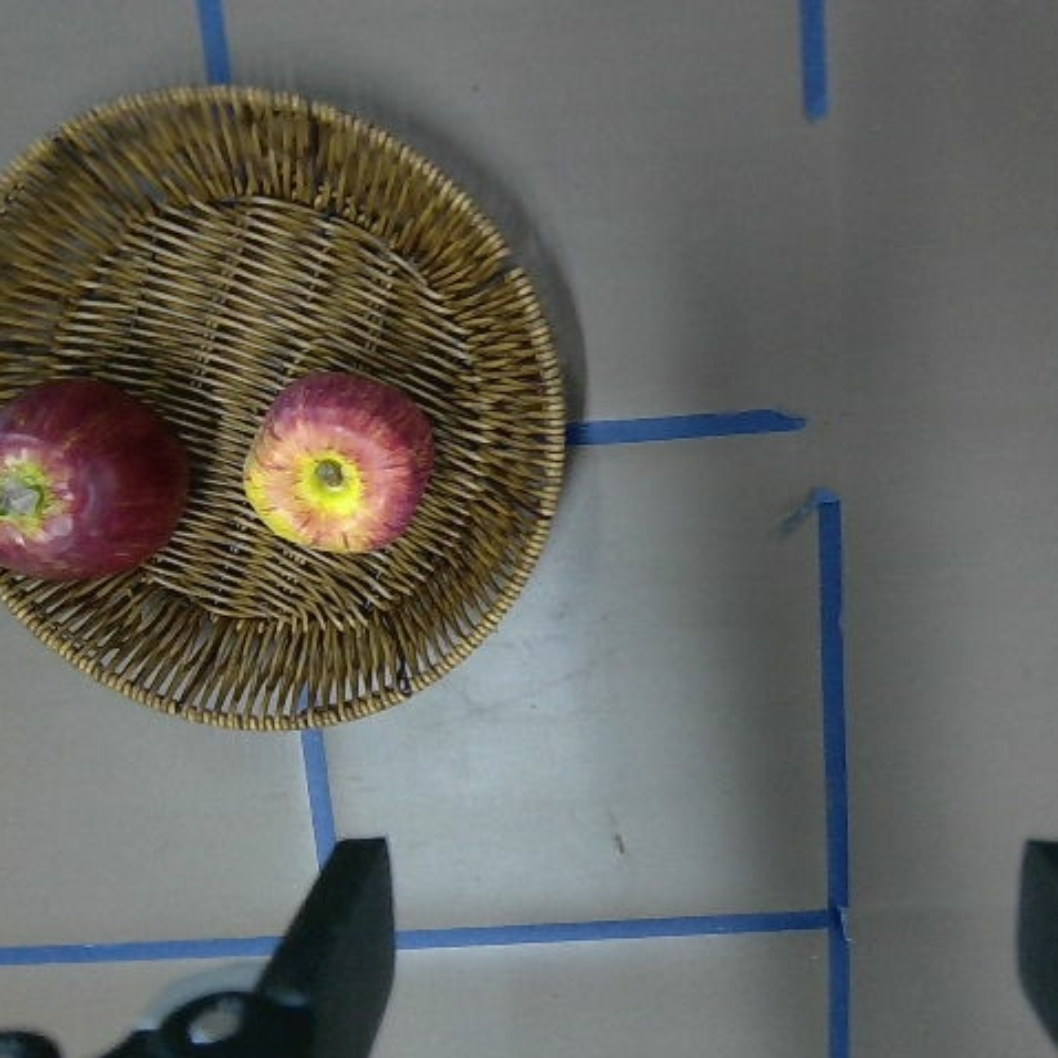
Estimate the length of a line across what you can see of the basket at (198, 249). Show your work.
Physical size ≈ 25.0 cm
Edges: (106, 682), (381, 131)
Size in pixels = √((381 − 106)² + (682 − 131)²) = 616 px
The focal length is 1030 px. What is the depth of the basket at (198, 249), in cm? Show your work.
Distance = focal length × physical size ÷ size in pixels = 1030 × 25.0 ÷ 616 = 41.8 cm
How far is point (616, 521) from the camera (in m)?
0.448
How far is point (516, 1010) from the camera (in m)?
0.503
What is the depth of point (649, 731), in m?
0.470
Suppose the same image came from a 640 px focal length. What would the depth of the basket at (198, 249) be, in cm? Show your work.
Distance = focal length × physical size ÷ size in pixels = 640 × 25.0 ÷ 616 = 26.0 cm
